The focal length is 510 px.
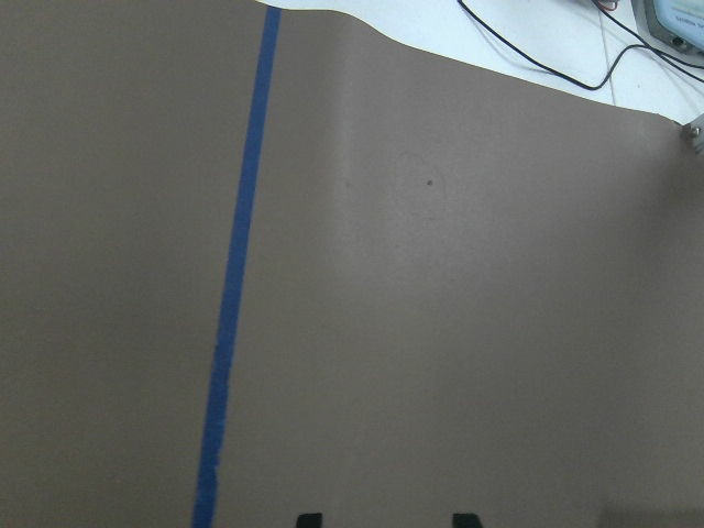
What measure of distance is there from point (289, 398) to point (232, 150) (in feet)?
0.508

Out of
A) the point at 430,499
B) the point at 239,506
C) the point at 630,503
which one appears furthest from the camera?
the point at 630,503

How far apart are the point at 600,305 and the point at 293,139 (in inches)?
9.47

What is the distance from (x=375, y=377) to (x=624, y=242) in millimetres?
229

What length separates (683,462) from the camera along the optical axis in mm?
333

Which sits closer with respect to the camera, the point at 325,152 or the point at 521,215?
the point at 325,152

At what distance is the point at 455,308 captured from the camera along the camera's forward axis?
32.5cm

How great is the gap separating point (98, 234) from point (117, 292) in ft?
0.112

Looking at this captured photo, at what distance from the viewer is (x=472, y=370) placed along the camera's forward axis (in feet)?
1.026

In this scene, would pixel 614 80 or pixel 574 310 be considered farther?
pixel 614 80

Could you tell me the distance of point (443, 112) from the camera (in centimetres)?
37.9

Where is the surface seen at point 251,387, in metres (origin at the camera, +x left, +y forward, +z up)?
(0.054, 0.271, -0.064)

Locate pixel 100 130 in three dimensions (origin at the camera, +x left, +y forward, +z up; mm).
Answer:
(146, 296, 79)

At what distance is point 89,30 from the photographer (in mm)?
317

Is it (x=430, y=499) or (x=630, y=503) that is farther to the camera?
(x=630, y=503)

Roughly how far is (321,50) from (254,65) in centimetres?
5.3

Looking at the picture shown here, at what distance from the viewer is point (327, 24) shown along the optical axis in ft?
1.231

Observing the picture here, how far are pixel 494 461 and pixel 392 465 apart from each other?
0.208ft

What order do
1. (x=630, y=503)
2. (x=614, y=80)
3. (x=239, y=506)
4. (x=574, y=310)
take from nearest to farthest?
1. (x=239, y=506)
2. (x=630, y=503)
3. (x=574, y=310)
4. (x=614, y=80)

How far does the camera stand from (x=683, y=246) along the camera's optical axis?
0.404 meters

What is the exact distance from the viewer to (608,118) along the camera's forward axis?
1.416 ft

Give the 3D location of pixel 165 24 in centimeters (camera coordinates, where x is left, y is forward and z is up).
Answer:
(12.2, 33.4, 15.9)

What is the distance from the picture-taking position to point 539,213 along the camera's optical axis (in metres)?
0.373
